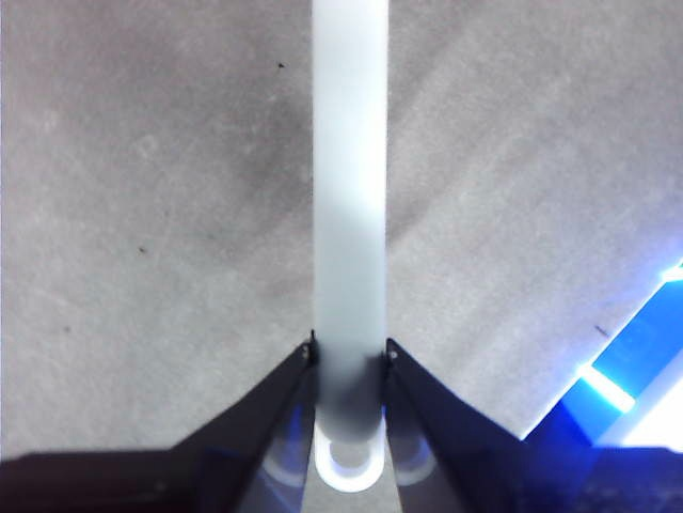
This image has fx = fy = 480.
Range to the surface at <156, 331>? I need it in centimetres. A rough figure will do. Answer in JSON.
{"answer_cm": 31}

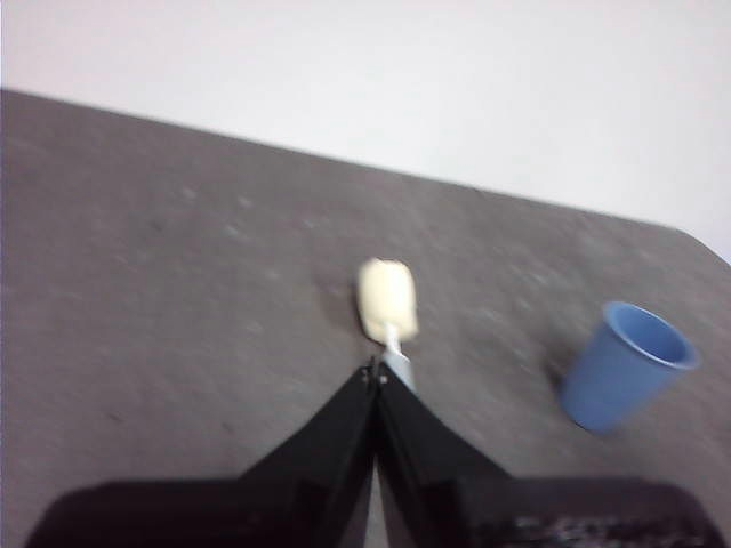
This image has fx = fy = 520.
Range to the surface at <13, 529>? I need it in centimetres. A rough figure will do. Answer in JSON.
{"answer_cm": 27}

